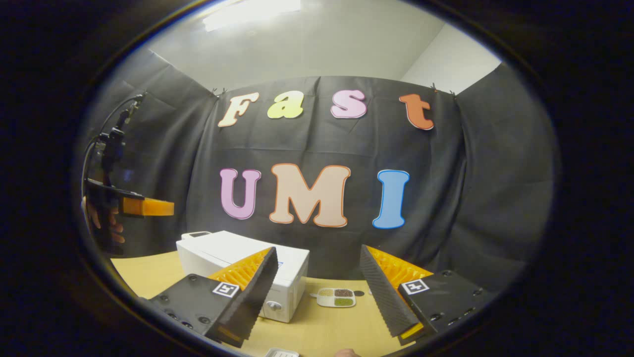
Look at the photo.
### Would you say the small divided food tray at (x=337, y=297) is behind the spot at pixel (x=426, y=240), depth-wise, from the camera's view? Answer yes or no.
no

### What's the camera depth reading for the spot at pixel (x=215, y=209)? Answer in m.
Approximately 0.764 metres.

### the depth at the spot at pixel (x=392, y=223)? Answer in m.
0.632 metres from the camera.

